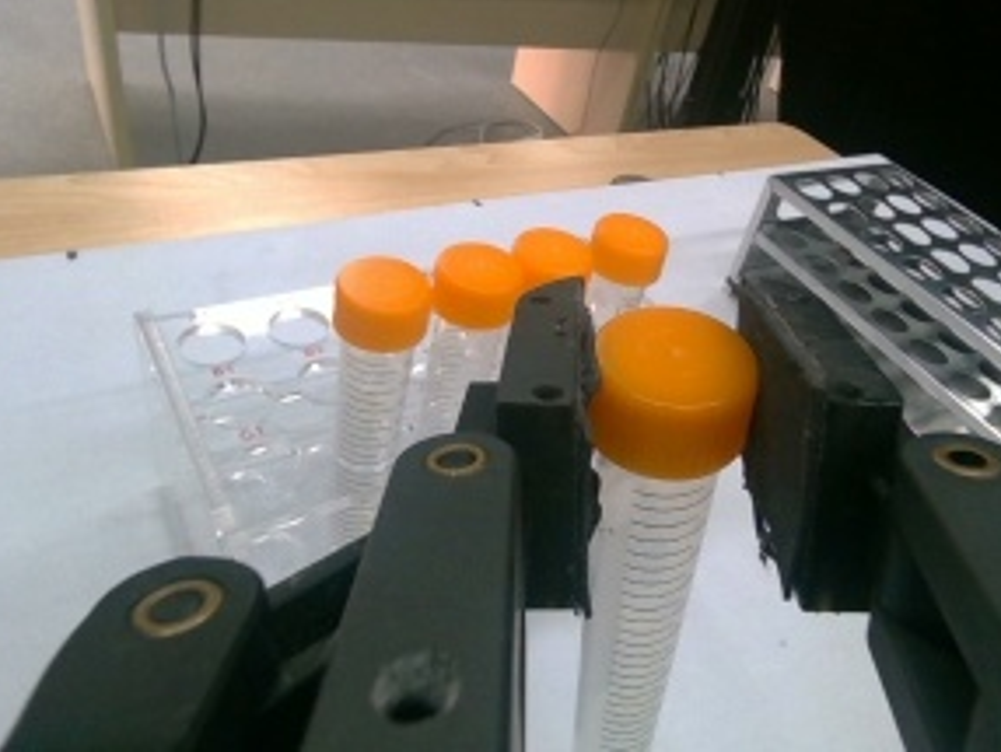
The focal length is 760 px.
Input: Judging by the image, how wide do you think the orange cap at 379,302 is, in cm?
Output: About 1.9 cm
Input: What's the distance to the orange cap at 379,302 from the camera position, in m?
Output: About 0.159 m
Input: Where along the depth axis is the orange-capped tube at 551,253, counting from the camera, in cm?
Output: About 18.8 cm
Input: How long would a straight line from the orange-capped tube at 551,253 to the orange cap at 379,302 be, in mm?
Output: About 47 mm
